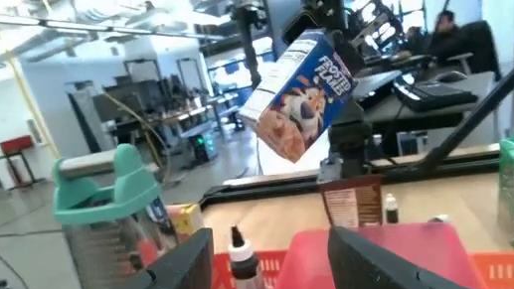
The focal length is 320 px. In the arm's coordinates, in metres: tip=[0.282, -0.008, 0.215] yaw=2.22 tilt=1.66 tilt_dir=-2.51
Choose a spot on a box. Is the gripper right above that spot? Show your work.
Box: at (301, 79)
Where the gripper would land: below the image
Error right in the image ≈ 0.065 m
Error up in the image ≈ 0.236 m
Image right, in the arm's axes = (cos(yaw), sin(yaw)) = (cos(2.22), sin(2.22)) = (-0.605, 0.797)
Image up, in the arm's axes = (-sin(yaw), cos(yaw)) = (-0.797, -0.605)
Move = error right × image right + error up × image up = 0.065 × (-0.605, 0.797) + 0.236 × (-0.797, -0.605) = (-0.227, -0.091) m
New position = tip + move = (0.282, -0.008) + (-0.227, -0.091) = (0.055, -0.099) m
Distance to move = √((-0.227)² + (-0.091)²) = 0.245 m
Lined up (within 0.02 m)? 0.245 ≥ 0.02, so no
